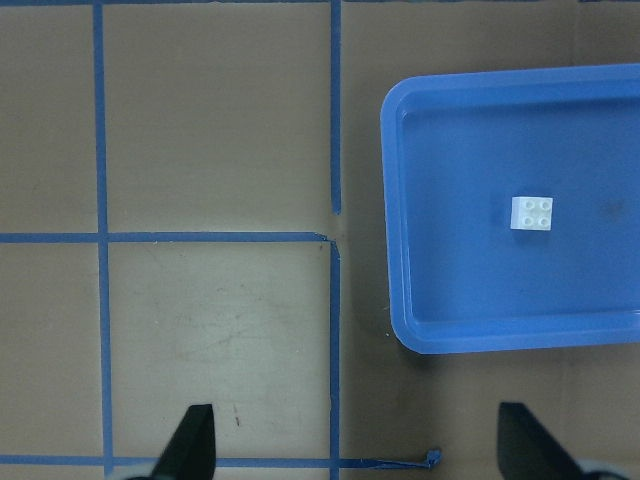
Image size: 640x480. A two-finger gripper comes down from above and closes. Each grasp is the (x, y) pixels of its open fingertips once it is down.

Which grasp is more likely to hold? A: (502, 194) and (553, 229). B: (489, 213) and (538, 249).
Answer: A

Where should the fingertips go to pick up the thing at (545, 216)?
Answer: [[499, 211], [555, 214]]

